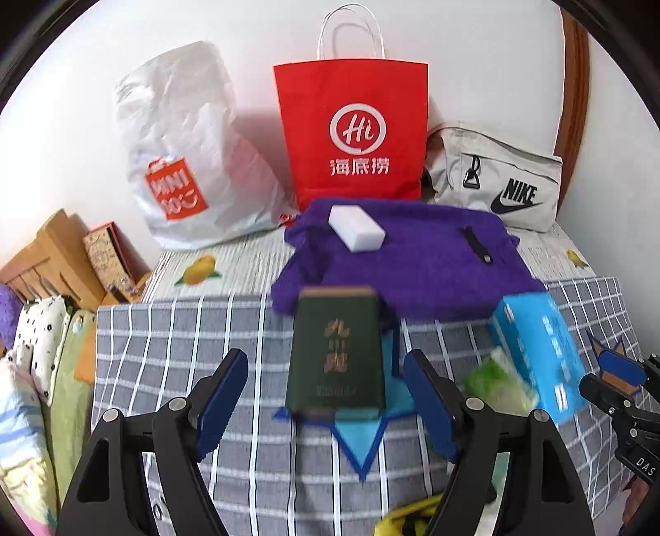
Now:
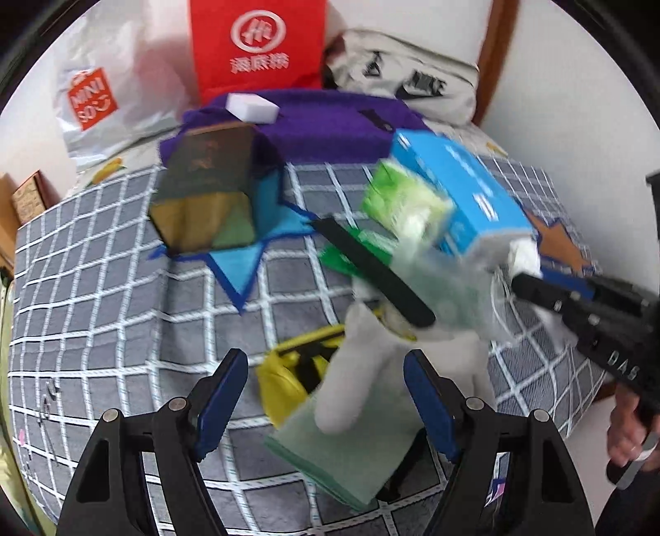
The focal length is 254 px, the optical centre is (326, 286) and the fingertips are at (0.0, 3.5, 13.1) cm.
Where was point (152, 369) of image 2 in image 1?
[289, 519]
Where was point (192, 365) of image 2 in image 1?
[320, 513]
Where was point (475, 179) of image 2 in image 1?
[560, 362]
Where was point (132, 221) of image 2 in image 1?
[246, 365]
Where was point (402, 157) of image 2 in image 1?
[504, 328]
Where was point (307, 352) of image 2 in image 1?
[411, 518]
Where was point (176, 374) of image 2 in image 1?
[309, 523]
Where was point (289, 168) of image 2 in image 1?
[403, 330]
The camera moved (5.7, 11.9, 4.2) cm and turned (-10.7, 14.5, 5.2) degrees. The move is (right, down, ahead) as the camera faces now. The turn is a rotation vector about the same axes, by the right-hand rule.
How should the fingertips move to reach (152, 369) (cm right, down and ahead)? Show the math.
Match in image 1: (289, 519)
Lens distortion: too large to triangulate
Estimated depth ≈ 12.9 cm
Right of the camera ≈ -11.2 cm
Down from the camera ≈ 5.4 cm
From the fingertips = (right, down, depth) − fingertips = (-11.2, 5.4, 12.9) − (0.0, 3.5, 13.1) = (-11.2, 1.9, -0.2) cm
Would the fingertips close on that exact spot? no
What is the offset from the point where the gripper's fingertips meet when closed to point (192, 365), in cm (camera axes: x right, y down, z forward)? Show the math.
Match in image 1: (320, 513)
Lens distortion: too large to triangulate
Estimated depth ≈ 14.5 cm
Right of the camera ≈ -8.8 cm
Down from the camera ≈ 5.2 cm
From the fingertips = (right, down, depth) − fingertips = (-8.8, 5.2, 14.5) − (0.0, 3.5, 13.1) = (-8.8, 1.7, 1.4) cm
Would the fingertips close on that exact spot? no
